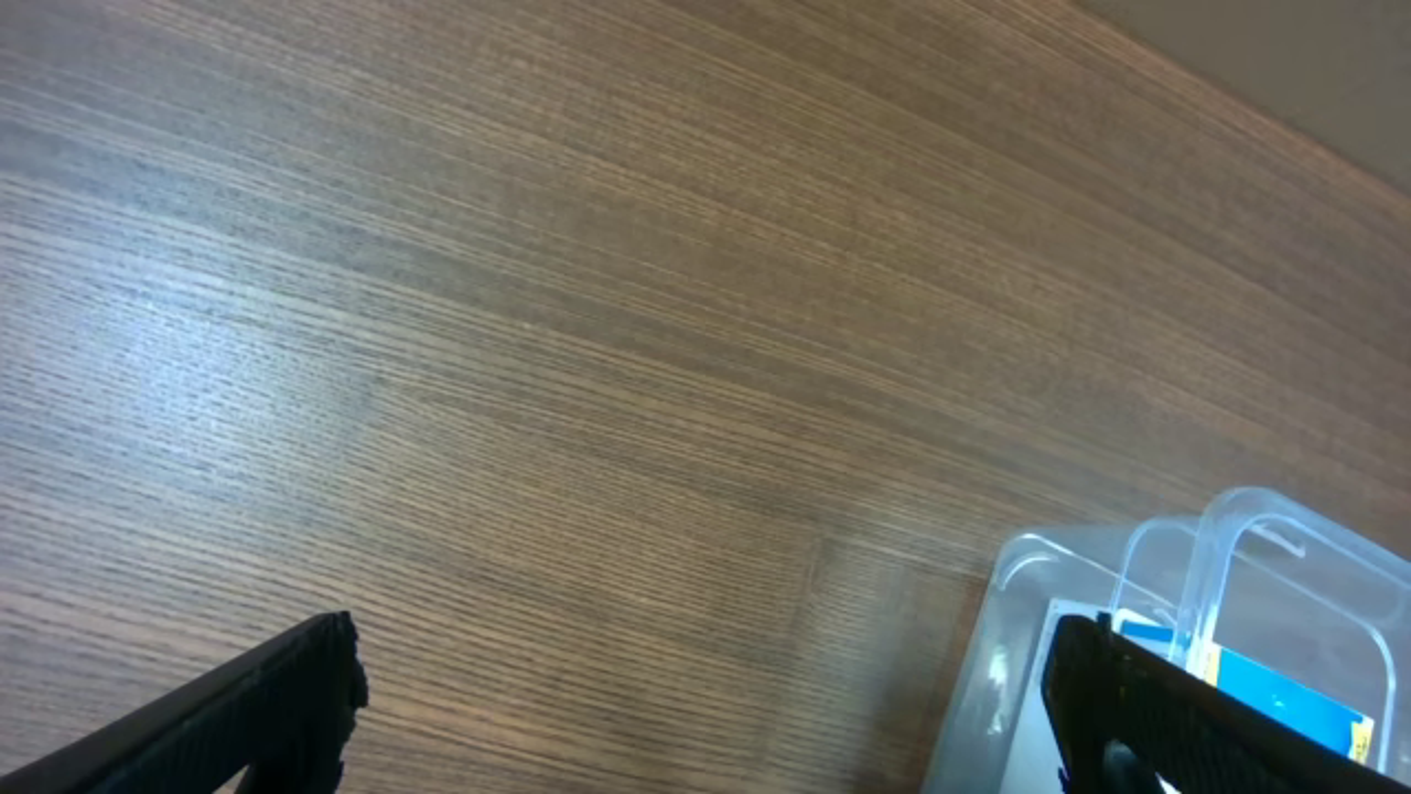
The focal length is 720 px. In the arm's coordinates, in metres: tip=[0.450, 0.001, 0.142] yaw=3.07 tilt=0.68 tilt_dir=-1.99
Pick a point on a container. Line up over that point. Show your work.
Container: at (1266, 583)
Where the gripper would land: (580, 575)
Offset right in the image ≈ 0.205 m
Offset up in the image ≈ 0.001 m
Image right, in the arm's axes = (cos(yaw), sin(yaw)) = (cos(3.07), sin(3.07)) = (-0.997, 0.072)
Image up, in the arm's axes = (-sin(yaw), cos(yaw)) = (-0.072, -0.997)
Move = offset right × image right + offset up × image up = 0.205 × (-0.997, 0.072) + 0.001 × (-0.072, -0.997) = (-0.204, 0.014) m
New position = tip + move = (0.450, 0.001) + (-0.204, 0.014) = (0.246, 0.015) m
Distance to move = √((-0.204)² + 0.014²) = 0.204 m
Lined up to begin with (within 0.02 m)? 0.204 ≥ 0.02, so no
